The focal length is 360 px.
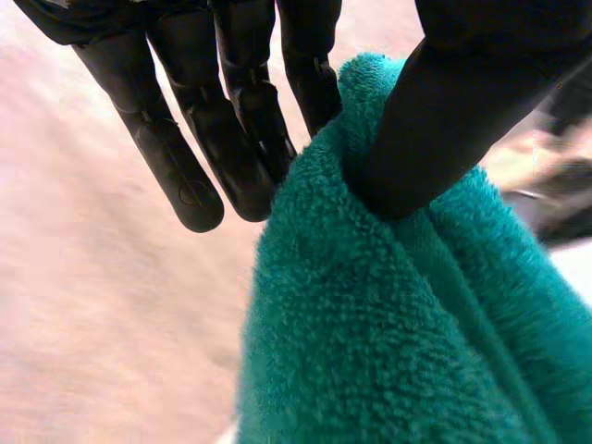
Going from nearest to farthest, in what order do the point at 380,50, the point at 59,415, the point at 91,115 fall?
the point at 59,415 → the point at 91,115 → the point at 380,50

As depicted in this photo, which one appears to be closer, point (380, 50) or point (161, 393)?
point (161, 393)

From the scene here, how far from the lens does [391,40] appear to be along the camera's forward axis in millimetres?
1005

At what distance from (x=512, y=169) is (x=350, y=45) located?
55.6 centimetres

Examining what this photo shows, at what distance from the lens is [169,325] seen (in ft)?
1.910

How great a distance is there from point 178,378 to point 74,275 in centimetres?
22.4

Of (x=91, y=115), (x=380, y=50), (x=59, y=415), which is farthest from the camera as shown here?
(x=380, y=50)

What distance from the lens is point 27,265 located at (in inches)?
20.02

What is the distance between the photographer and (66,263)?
532 mm

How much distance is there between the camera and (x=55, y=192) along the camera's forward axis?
54.4 cm

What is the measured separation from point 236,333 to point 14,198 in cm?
39.4

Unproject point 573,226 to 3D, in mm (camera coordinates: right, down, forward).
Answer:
(367, 1, 477)

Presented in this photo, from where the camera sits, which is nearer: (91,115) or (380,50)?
(91,115)

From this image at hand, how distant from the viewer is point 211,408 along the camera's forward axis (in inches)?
23.07

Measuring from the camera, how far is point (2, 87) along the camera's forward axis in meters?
0.539

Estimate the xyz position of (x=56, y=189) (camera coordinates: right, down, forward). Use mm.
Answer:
(-364, -55, 545)

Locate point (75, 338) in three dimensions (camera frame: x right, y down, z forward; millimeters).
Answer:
(-319, 163, 518)

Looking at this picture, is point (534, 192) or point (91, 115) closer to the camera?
point (534, 192)

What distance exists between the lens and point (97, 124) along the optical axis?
23.33 inches

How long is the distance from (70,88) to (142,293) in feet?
1.160

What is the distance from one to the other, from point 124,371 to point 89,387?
0.156ft

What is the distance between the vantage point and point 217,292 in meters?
0.630

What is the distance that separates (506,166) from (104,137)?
2.155ft
